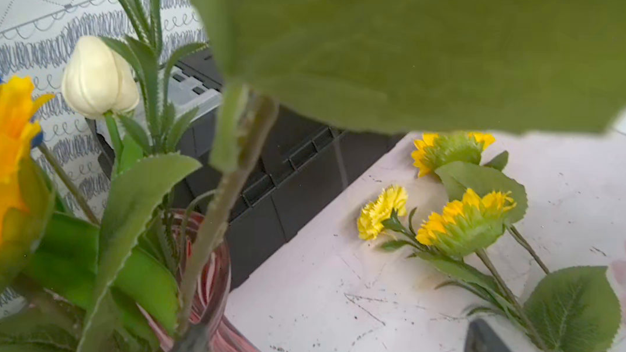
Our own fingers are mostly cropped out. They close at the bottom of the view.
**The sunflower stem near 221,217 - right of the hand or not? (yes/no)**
No.

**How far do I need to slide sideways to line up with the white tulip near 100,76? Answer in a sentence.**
The lateral move that lines the hand up with the white tulip near 100,76 is 0.126 metres to the left.

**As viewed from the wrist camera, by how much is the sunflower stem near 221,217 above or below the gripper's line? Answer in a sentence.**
In the wrist camera image, the vertical offset of the sunflower stem near 221,217 from the gripper's pointing line is 0.030 metres up.

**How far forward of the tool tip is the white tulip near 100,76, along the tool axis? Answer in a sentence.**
Projected onto the approach axis, the distance from the fingertips to the white tulip near 100,76 comes to 0.134 metres.

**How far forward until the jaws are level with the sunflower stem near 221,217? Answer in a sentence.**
Along the gripper's pointing direction, the sunflower stem near 221,217 lies ahead of the fingertips by 0.008 metres.

